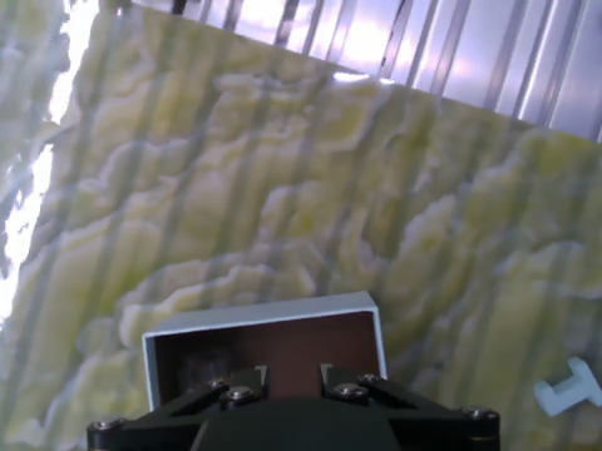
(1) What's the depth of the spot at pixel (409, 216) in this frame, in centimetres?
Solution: 41.0 centimetres
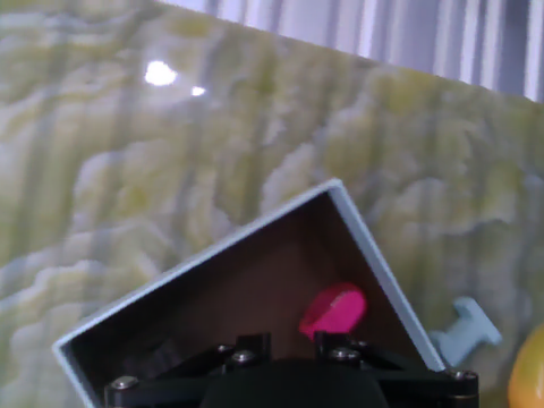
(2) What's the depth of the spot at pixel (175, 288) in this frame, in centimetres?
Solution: 29.7 centimetres
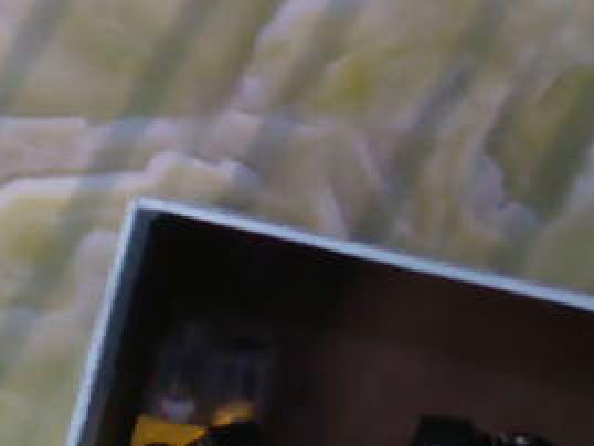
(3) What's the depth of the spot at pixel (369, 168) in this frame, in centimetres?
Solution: 29.2 centimetres
